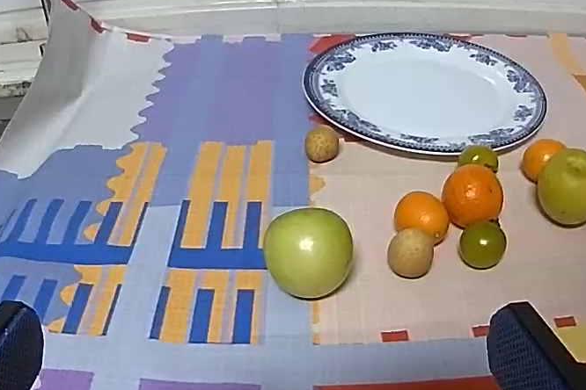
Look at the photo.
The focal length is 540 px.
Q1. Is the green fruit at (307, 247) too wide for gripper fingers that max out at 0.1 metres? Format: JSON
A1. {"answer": false}

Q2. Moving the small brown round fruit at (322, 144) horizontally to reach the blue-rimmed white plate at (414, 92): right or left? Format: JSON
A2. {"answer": "right"}

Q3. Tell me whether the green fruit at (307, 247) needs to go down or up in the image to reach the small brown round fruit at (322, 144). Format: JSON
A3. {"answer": "up"}

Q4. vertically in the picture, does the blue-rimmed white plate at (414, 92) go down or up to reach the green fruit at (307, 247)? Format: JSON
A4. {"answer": "down"}

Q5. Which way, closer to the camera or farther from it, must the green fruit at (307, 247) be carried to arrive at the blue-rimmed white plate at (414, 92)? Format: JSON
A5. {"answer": "farther"}

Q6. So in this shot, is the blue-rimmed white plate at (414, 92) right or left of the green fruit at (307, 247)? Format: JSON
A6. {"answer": "right"}

